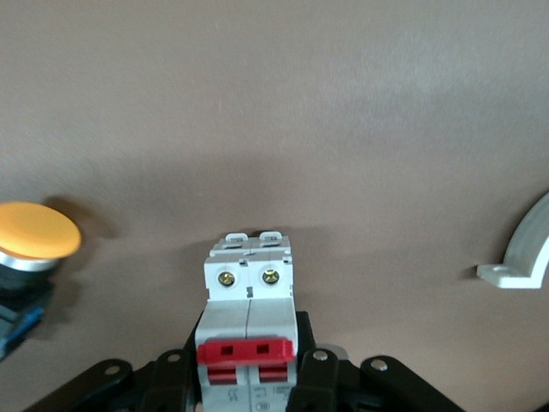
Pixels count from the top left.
(1) how far away is the circuit breaker at column 249, row 300 from the spot at column 130, row 283
Solution: approx. 8.4 cm
(2) Find the depth of the spot at column 200, row 233.
Solution: approx. 17.7 cm
(3) Could you work out the distance between the spot at column 476, row 18 and the spot at column 268, row 207?
Solution: approx. 13.8 cm
